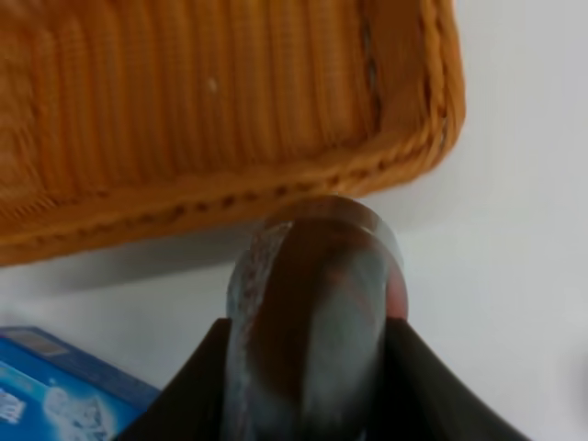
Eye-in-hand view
Q1. Range to the point at column 514, row 411? A rough figure will do.
A1. 30 cm.

Q2. What's the z-distance of the point at column 317, row 31 from the camera? A rough figure will do.
A2. 32 cm.

Q3. In this picture, how far from the camera is the point at column 498, row 205? A rough figure will do.
A3. 31 cm.

Q4. Measure the point at column 317, row 31 to the point at column 498, row 205, straight line. A rough figure will do.
A4. 14 cm.

Q5. From where the camera stands, is the point at column 451, row 49 or the point at column 473, row 288 closer?
A5. The point at column 451, row 49.

Q6. How far is it from the point at column 514, row 411 over to the point at column 129, row 205? A rough figure will do.
A6. 22 cm.

